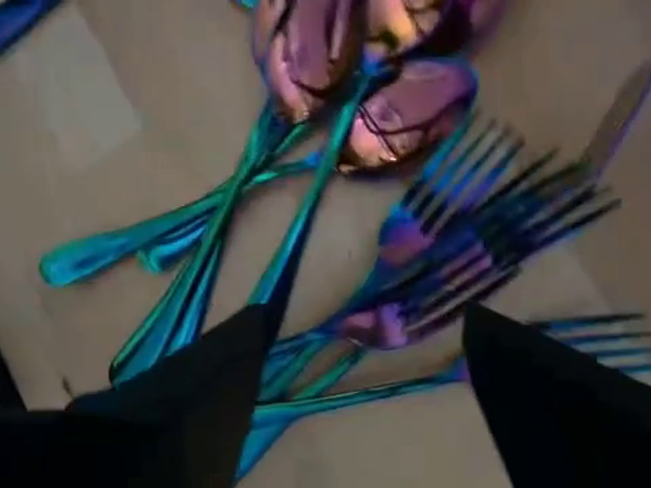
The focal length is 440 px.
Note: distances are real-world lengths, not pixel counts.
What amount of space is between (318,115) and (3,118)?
0.154 metres

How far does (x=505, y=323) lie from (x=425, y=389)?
0.096 m

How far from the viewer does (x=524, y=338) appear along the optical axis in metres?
0.082

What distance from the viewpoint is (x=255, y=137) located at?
0.613 feet

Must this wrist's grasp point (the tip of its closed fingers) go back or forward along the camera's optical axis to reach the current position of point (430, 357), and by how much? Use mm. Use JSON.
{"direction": "forward", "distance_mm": 67}

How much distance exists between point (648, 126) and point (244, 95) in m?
0.161

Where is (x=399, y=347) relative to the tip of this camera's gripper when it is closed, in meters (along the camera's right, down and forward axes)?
(0.021, 0.023, 0.068)

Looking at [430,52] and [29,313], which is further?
[29,313]

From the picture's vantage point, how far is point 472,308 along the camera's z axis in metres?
0.101

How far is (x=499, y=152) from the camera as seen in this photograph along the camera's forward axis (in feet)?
0.577

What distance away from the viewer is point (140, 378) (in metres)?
0.067

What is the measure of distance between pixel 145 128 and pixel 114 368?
0.354 feet

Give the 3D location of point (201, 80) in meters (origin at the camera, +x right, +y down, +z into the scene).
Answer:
(-0.055, -0.072, 0.194)

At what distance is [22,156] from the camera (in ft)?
0.672

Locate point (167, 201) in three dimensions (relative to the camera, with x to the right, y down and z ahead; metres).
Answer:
(-0.070, -0.019, 0.194)

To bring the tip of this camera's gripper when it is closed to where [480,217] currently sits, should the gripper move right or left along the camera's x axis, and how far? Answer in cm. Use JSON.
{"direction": "right", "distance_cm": 5.3}

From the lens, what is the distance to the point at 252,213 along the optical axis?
0.618 ft

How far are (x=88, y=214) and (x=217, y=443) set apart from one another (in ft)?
0.533

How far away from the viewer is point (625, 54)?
0.171 m

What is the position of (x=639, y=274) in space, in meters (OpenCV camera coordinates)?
(0.119, 0.012, 0.167)

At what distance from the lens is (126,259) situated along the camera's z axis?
0.195 metres

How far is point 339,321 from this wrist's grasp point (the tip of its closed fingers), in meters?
0.071

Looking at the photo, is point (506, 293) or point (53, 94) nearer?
point (506, 293)

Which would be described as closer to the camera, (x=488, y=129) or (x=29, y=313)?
(x=488, y=129)

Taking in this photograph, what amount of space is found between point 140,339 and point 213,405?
13.8 cm
